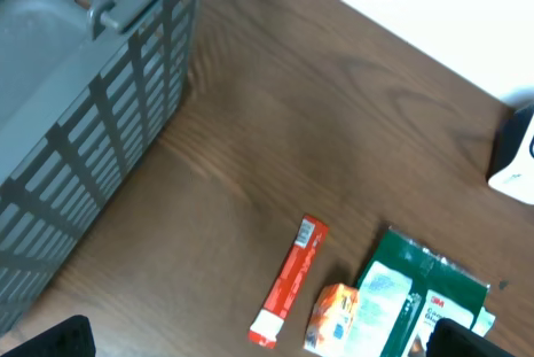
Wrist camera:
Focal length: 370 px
Would the gripper still be short of the grey basket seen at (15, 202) after advancing 5 cm in the direction it points? Yes
Operator check: the grey basket left or right of TCP? Should be left.
